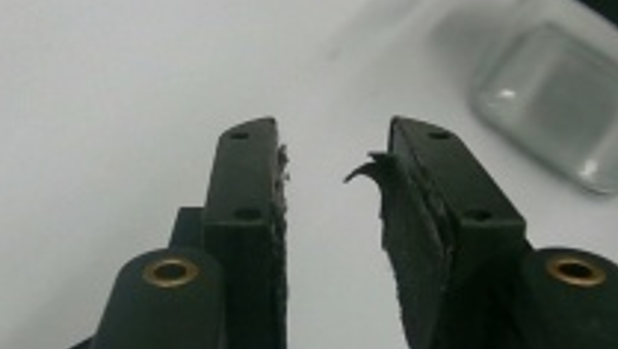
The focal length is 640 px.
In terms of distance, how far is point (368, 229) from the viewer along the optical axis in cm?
22.3

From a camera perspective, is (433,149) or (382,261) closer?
(433,149)

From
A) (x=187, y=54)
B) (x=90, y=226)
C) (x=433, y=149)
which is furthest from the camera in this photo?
(x=187, y=54)

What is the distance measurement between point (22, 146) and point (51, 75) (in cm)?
3.2

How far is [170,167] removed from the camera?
220 mm

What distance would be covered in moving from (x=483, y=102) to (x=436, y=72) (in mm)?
26

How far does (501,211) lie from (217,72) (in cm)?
17.9

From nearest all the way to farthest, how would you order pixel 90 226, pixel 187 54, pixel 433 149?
pixel 433 149
pixel 90 226
pixel 187 54

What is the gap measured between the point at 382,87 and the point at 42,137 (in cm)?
12.9

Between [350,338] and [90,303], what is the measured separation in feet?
0.264

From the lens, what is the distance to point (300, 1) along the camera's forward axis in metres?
0.273

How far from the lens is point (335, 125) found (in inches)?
9.55

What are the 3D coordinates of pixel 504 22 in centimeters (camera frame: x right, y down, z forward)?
(8.7, -6.8, 29.1)

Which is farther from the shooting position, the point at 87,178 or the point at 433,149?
the point at 87,178

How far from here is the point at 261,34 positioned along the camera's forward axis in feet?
0.850

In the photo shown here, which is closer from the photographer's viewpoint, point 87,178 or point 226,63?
point 87,178

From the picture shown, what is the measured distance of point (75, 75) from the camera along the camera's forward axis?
0.232m

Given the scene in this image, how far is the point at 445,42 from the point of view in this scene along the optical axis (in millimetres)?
276

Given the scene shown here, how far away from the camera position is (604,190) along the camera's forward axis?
0.244 meters

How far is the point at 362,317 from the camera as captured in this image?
206mm

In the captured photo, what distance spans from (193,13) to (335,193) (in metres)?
0.096

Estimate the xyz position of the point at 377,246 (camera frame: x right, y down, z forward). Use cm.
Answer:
(2.3, 2.5, 22.0)

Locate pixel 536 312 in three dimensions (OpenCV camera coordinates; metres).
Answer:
(0.024, 0.014, 0.068)
